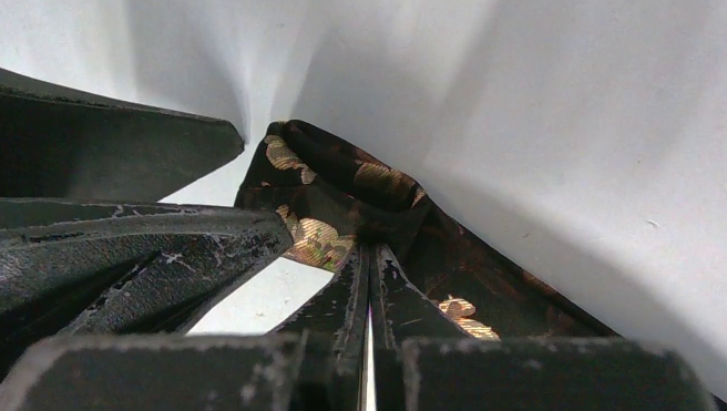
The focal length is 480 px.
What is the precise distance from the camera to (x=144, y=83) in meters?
0.19

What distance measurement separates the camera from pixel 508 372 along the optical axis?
0.03 m

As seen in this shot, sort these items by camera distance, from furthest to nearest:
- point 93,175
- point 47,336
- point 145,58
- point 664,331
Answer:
point 145,58, point 93,175, point 664,331, point 47,336

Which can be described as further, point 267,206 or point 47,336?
point 267,206

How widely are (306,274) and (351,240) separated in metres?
0.05

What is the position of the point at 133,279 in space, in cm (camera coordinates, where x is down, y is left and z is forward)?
(1.7, 5.3, 11.1)

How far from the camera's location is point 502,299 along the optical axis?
14.1 centimetres

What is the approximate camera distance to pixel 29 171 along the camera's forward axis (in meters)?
0.15

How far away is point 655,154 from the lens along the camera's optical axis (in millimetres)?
119

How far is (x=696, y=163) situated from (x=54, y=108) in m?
0.18

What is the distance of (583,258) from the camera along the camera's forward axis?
135 mm

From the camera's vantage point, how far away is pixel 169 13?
175 mm

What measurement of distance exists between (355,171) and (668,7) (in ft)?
0.29

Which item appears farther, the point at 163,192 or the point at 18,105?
the point at 163,192

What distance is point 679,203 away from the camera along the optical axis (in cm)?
11.9

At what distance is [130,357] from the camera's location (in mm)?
34

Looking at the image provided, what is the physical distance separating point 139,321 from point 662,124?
138 millimetres

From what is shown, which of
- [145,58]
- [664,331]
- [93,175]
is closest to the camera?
[664,331]

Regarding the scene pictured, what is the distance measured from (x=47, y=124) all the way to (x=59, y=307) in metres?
0.07

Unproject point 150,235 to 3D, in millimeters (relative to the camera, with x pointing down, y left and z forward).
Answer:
(7, 48, 109)

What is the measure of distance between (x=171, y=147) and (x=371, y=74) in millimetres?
74

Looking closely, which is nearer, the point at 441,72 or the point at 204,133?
the point at 441,72

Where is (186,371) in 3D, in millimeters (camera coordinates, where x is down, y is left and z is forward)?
(11, 12, 33)
